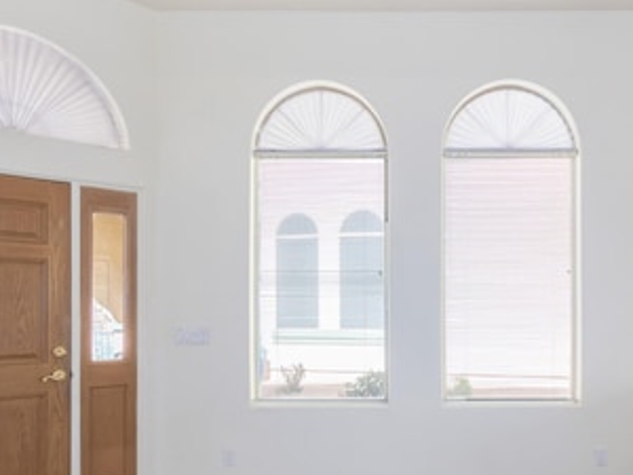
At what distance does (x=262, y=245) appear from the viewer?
469 centimetres

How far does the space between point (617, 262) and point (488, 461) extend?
65.2 inches

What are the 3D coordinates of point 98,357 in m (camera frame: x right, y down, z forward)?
(-1.42, 0.82, 4.37)

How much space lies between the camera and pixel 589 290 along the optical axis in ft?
13.7

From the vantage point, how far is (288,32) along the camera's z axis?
4.68 meters

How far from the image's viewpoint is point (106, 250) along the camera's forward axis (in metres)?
4.49

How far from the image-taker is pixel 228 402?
14.6 feet

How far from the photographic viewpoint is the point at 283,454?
4.36 meters

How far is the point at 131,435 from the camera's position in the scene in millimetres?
4414

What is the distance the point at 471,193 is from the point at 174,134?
2.15 metres

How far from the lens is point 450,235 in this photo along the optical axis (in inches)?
176

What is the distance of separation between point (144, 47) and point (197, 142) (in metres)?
0.72

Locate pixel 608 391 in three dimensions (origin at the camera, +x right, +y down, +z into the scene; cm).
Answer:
(203, 107, 407)

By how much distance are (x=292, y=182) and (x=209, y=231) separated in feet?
2.22

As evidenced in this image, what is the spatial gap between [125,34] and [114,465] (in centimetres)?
291

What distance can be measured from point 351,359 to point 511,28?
2.60 metres

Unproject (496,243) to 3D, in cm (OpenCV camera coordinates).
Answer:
(131, 5, 444)

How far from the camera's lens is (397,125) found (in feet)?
14.8
